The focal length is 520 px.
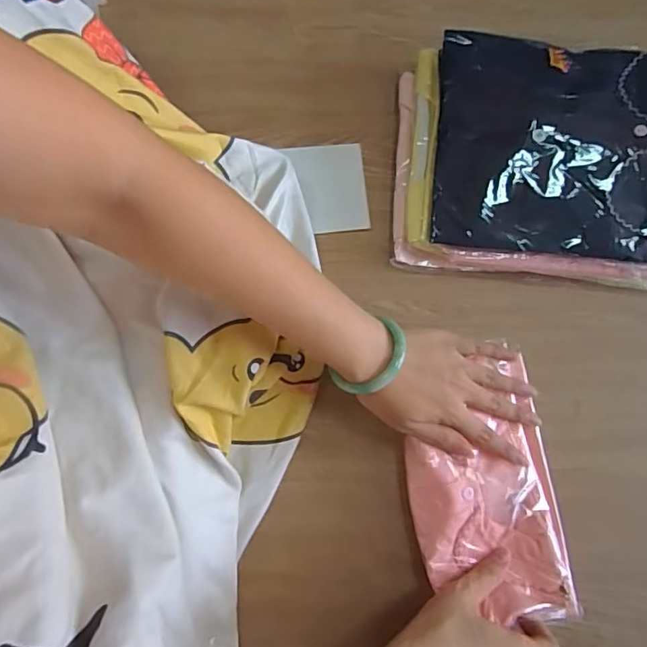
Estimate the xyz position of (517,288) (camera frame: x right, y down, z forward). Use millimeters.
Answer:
(195, -36, 511)

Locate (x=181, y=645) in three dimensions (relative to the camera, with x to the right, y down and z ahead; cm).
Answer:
(-9.8, 22.2, 37.7)

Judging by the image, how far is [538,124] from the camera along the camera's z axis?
0.473 m

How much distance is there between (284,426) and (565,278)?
30.8cm

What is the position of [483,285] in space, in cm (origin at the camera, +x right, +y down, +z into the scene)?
(16.0, -3.9, 51.1)

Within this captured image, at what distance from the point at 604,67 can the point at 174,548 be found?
576 millimetres

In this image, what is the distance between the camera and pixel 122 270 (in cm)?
41.4

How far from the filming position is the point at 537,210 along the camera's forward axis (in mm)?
479

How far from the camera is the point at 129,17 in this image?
1.904ft

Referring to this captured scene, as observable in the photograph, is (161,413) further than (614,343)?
No

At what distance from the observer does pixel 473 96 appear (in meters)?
0.481

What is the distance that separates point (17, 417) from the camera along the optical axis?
1.214ft

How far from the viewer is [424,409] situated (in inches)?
16.45

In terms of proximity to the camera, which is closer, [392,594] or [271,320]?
[271,320]

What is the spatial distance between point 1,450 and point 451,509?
0.336 meters

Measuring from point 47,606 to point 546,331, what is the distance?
454mm

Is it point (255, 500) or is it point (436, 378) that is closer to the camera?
point (436, 378)

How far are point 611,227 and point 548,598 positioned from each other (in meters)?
0.327

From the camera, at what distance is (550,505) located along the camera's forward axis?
0.456 metres

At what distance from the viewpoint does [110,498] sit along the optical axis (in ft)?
1.262

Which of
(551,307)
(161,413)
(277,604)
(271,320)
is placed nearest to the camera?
(271,320)

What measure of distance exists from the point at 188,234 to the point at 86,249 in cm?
16.3

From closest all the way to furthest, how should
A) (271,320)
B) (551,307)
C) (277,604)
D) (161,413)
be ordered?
(271,320) < (161,413) < (277,604) < (551,307)
